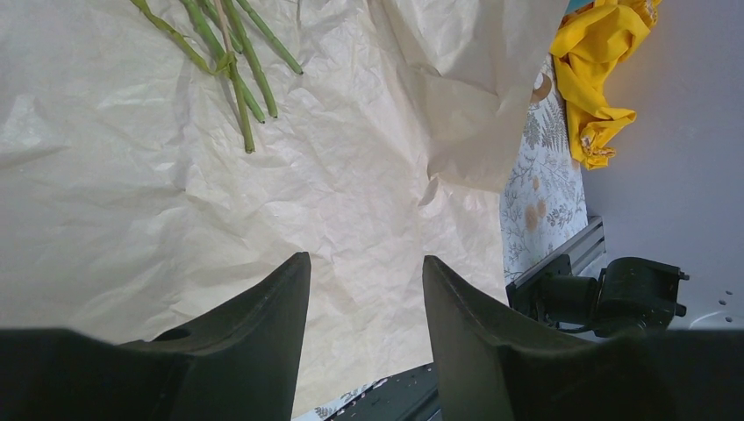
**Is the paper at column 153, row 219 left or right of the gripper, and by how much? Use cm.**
10.9 centimeters left

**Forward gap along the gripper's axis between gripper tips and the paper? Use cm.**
3.8 centimeters

